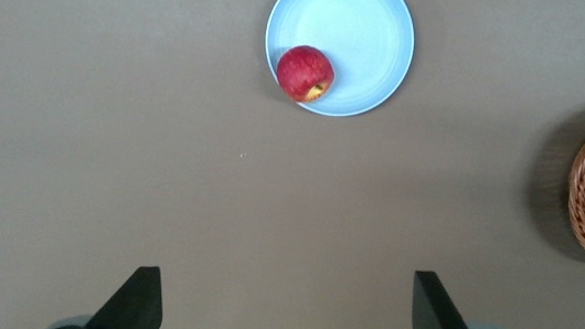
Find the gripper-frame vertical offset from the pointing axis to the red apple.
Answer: Up: 108 mm.
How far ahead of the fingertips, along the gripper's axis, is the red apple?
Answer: 386 mm.
